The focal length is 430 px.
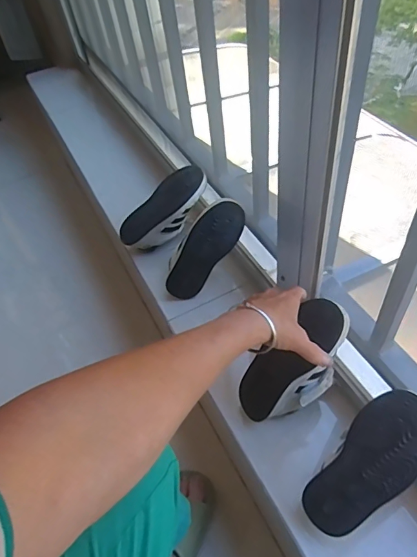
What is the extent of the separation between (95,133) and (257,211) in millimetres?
822

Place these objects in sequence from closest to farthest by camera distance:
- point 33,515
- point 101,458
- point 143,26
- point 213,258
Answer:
1. point 33,515
2. point 101,458
3. point 213,258
4. point 143,26

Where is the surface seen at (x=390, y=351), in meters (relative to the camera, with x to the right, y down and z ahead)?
(0.217, 0.086, 0.509)

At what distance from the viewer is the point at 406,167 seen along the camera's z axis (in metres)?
1.769

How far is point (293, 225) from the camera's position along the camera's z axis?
516 millimetres

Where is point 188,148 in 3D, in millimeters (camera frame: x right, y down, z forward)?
(-38, -247, 816)

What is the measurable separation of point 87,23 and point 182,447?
106.6cm

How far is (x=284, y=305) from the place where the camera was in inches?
18.08

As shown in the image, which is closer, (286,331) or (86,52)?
(286,331)

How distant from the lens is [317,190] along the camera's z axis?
1.432ft

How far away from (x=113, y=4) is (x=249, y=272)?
0.621 meters

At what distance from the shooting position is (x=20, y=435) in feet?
0.766

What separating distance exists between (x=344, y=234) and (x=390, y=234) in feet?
0.537

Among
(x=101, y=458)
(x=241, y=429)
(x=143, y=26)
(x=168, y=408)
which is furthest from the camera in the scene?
(x=143, y=26)

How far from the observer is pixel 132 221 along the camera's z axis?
793 mm

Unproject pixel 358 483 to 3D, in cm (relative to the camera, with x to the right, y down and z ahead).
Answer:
(15.9, 21.6, 45.3)

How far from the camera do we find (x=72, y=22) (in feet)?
3.884

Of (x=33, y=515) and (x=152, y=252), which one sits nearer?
(x=33, y=515)

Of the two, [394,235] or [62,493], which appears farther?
[394,235]

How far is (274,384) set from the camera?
21.46 inches

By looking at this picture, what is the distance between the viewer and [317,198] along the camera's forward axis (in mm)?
441

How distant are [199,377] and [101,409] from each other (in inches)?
3.55

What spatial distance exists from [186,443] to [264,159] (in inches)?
24.18
